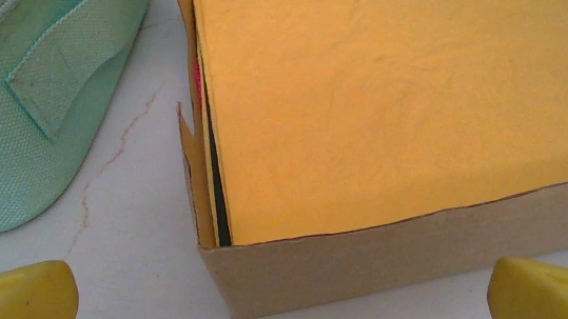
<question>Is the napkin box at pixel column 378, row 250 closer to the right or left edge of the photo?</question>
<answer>Right</answer>
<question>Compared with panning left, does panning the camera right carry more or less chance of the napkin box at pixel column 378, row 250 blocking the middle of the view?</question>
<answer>More</answer>
